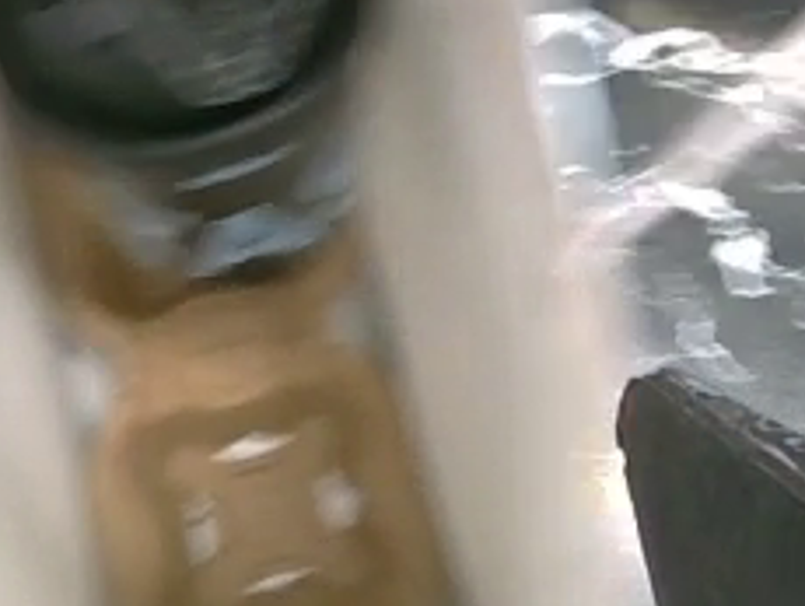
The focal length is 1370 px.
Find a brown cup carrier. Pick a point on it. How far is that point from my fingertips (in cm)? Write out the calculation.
Where the fingertips would meet: pixel (232, 397), depth ≈ 14.9 cm
Brown cup carrier: pixel (271, 555), depth ≈ 43.6 cm
Forward = object depth − fingertip depth = 43.6 − 14.9 = 28.7 cm
Right of the fingertips ≈ 0.9 cm
Down from the fingertips ≈ 8.8 cm
Total distance = √(forward² + right² + down²) = √(28.7² + 0.9² + 8.8²) = 30.0 cm
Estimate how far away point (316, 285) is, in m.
0.439
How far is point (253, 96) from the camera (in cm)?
25.8
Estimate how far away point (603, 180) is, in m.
0.485
